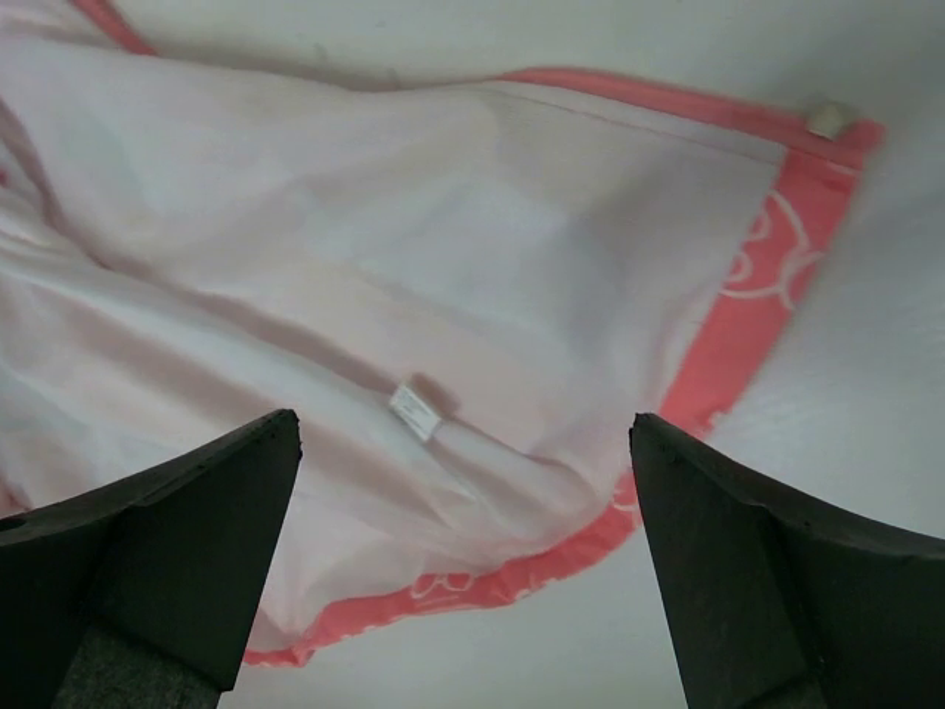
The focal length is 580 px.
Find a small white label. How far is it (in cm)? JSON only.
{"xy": [412, 411], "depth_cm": 29.4}
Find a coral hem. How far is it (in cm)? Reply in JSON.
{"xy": [725, 340], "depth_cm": 22.2}
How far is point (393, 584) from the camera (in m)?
0.35
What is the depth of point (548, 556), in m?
0.29
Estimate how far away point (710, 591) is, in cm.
9.7
